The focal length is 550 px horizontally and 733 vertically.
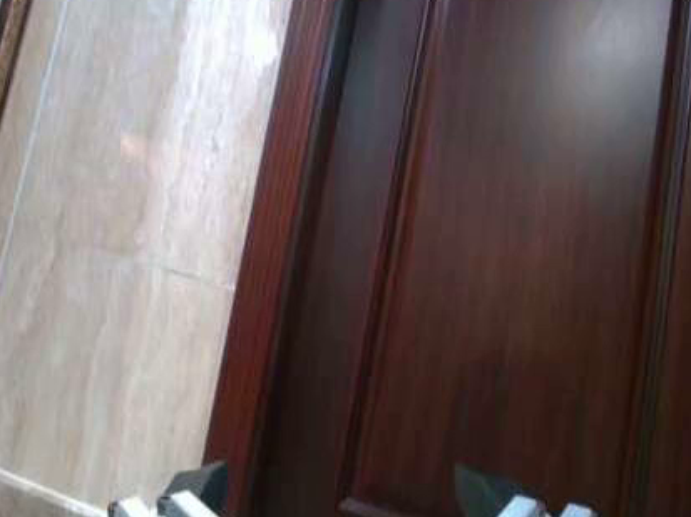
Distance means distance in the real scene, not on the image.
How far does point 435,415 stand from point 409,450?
59 millimetres

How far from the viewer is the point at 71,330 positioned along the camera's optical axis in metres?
0.813

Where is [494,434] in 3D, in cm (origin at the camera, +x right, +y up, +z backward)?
(23.0, -20.5, -85.0)

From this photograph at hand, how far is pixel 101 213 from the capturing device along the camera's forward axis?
2.783 feet

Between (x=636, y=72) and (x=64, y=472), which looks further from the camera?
(x=636, y=72)

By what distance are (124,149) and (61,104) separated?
13.1 cm

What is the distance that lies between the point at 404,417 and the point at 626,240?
408 millimetres

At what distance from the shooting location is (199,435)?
77.6cm

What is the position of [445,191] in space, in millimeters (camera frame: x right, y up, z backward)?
(164, 83, -919)

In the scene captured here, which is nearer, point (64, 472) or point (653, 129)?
point (64, 472)

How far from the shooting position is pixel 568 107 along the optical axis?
0.927 m

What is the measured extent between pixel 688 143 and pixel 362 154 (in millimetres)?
516

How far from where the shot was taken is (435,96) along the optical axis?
94.7cm

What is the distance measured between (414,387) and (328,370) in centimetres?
13.8

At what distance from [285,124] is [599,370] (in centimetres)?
56.0

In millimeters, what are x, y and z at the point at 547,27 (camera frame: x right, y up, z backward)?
(338, 290, -953)

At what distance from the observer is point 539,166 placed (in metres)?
0.914

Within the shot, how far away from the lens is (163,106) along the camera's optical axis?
2.884ft

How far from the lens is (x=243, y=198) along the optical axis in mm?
844

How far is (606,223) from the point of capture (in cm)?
89.1
